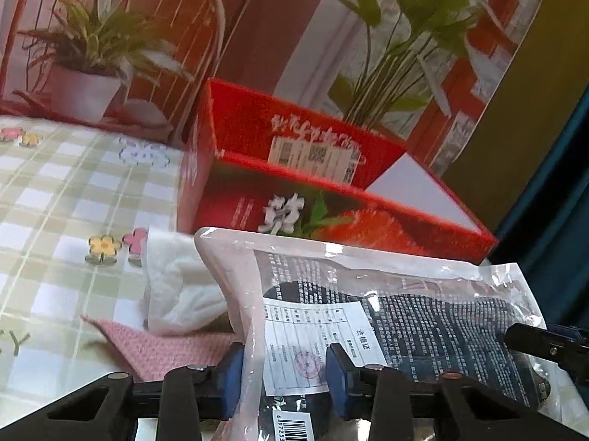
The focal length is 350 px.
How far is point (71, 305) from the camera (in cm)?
22.7
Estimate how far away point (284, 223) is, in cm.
26.4
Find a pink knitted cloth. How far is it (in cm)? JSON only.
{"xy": [150, 354], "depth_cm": 19.8}
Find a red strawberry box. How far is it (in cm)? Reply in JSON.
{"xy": [305, 150], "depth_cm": 44.4}
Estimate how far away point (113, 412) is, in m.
0.070
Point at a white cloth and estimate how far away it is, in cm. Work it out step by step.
Position in the image: (185, 298)
Endpoints: (180, 233), (188, 332)
Span in pixels = √((188 − 180)² + (332 − 233)²) = 99 px
Real span ≈ 6.6 cm
Distance from the camera = focal length × real span ÷ span in pixels = 350 × 6.6 ÷ 99 = 23.3 cm
